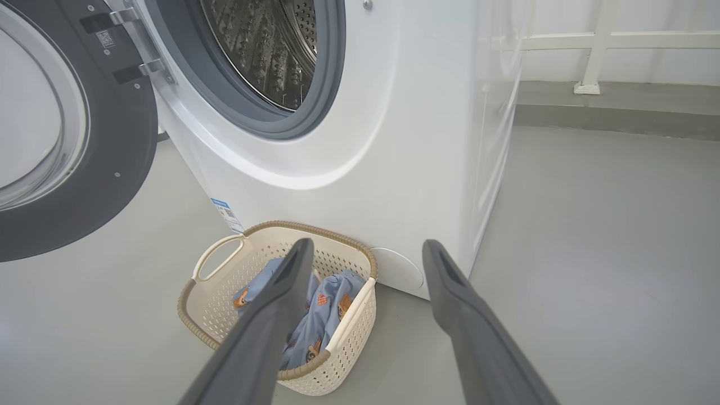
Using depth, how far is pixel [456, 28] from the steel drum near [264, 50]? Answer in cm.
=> Around 57.1 cm.
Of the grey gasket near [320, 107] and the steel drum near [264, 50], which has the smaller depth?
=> The grey gasket, I think.
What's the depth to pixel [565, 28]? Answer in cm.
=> It's about 83.4 cm away.
